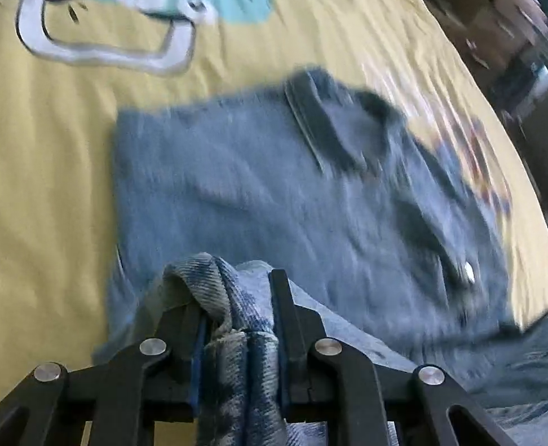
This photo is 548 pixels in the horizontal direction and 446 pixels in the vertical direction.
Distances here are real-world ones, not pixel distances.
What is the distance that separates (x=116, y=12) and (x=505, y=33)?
1.934m

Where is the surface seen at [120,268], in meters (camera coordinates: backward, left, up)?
(-0.234, 0.110, -0.035)

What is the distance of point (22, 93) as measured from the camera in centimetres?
25.9

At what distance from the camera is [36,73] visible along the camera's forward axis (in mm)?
274

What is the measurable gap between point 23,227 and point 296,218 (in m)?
0.241

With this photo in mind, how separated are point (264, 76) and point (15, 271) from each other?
1.142 ft

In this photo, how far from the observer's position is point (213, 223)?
0.286 m

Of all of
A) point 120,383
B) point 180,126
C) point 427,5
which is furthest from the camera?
point 427,5

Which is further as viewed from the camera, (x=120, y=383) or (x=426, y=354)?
(x=426, y=354)

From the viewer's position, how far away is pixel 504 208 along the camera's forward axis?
0.529 meters

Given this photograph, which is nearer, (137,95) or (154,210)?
(154,210)

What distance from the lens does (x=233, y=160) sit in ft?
1.049

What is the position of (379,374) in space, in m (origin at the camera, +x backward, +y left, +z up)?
(-0.073, -0.025, -0.035)

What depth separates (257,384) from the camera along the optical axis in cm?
7.8

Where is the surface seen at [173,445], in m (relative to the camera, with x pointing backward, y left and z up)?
(-0.205, 0.066, -0.162)

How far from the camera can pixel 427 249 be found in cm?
36.4

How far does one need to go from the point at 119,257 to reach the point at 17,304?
9.2 centimetres

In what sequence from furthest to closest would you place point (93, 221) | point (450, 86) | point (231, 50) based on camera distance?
point (450, 86) > point (231, 50) > point (93, 221)

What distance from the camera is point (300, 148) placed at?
0.364m

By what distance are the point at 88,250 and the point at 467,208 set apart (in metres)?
0.479

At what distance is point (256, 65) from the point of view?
40.8 cm

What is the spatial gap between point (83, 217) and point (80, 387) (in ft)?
0.726

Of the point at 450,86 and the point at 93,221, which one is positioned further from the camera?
the point at 450,86
